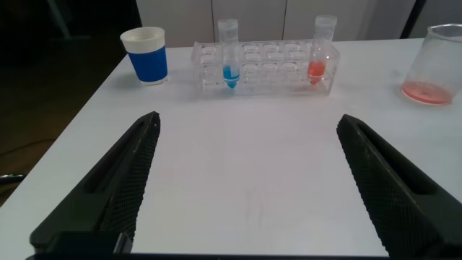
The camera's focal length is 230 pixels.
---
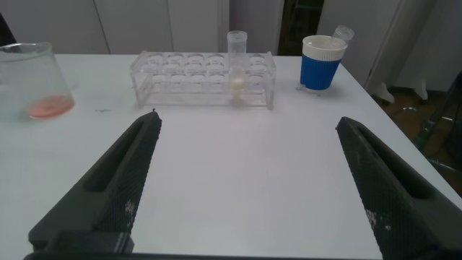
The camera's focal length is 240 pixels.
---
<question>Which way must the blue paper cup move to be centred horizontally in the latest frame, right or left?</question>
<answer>left</answer>
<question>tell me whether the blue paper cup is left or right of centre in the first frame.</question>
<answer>left</answer>
